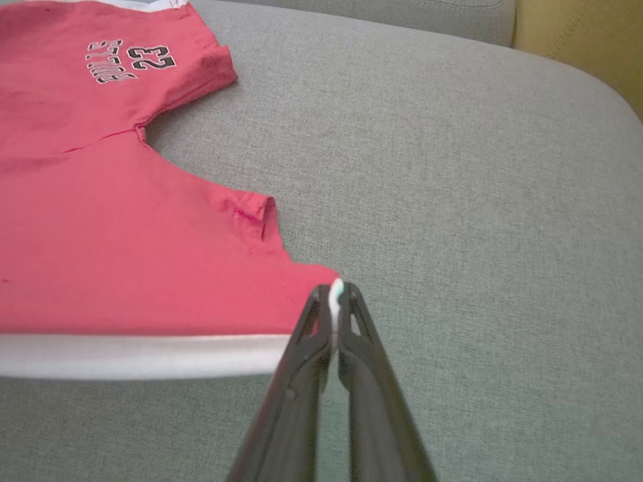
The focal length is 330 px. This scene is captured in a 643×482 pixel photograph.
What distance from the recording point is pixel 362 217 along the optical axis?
223mm

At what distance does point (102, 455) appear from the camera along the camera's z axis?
0.164 meters

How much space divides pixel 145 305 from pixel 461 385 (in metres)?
0.176

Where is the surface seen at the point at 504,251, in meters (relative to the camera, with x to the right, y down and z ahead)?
(0.125, 0.007, 0.221)

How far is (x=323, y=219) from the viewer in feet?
0.723

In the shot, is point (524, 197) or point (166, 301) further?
point (524, 197)

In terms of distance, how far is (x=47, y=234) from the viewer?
0.603ft

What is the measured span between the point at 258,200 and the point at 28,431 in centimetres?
17.8

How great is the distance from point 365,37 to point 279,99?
0.421 ft

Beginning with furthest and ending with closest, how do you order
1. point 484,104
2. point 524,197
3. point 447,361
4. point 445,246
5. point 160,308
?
point 484,104, point 524,197, point 445,246, point 447,361, point 160,308

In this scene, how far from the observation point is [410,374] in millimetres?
183

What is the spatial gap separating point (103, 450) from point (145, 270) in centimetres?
9.9

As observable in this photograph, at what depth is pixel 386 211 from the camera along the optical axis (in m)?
0.227

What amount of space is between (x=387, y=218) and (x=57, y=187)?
0.669 ft

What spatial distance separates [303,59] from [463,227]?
0.198 metres

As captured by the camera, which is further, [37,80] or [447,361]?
[37,80]

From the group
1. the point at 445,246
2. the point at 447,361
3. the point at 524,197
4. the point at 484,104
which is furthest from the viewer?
the point at 484,104

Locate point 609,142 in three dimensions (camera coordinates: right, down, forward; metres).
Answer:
(0.261, -0.090, 0.293)

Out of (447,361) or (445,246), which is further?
(445,246)

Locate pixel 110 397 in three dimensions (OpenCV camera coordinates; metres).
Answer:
(-0.115, 0.085, 0.174)

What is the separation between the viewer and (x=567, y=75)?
0.343 meters

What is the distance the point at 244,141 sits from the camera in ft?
0.801

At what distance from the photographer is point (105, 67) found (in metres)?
0.260
